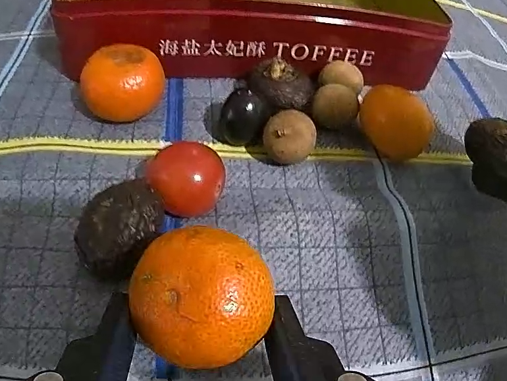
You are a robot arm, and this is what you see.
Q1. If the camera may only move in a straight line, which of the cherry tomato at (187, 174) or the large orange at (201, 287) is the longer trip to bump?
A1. the cherry tomato

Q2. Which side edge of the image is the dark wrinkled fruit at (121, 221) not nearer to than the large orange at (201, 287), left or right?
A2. right

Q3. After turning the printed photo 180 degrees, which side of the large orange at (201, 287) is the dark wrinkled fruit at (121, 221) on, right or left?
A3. right

